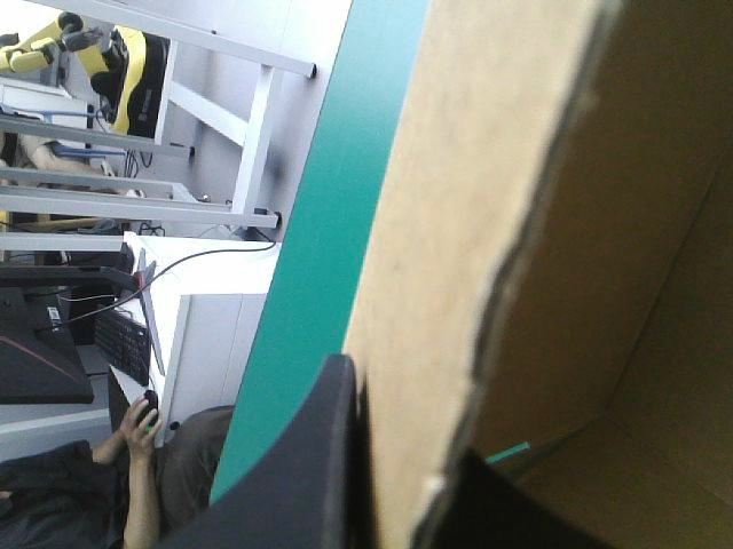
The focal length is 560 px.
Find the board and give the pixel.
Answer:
[480, 229]

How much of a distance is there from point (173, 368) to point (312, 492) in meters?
1.30

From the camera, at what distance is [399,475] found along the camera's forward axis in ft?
0.24

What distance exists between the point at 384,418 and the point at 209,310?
4.113ft

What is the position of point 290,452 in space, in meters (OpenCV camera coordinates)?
(-0.010, 0.029, 0.079)

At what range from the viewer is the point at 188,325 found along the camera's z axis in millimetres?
1264

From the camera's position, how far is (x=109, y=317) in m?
1.45

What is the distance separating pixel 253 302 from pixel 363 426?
128.1cm

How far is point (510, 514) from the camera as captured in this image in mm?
64

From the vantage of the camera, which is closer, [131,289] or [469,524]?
[469,524]

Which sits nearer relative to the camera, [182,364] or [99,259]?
[182,364]

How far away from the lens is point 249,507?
0.07 meters

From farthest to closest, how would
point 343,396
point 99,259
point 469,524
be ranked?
point 99,259 > point 343,396 > point 469,524

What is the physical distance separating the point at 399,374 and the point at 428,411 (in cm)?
1.5

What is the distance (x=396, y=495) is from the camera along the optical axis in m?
0.07

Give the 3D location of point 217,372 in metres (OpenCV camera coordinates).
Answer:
(-0.341, 0.298, 1.340)

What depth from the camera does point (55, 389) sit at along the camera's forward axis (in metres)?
1.12

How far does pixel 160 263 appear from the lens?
1.41 m
